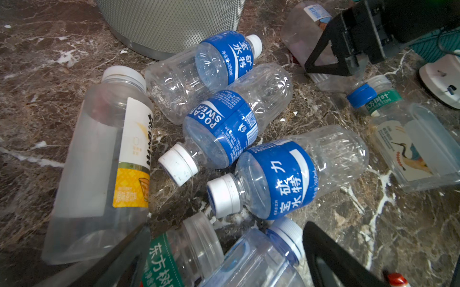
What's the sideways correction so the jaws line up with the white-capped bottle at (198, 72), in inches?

Left by 1.0 in.

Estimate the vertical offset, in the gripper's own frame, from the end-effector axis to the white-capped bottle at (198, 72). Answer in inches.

Up by 2.8 in.

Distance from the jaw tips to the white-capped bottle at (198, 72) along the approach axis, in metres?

0.114 m.

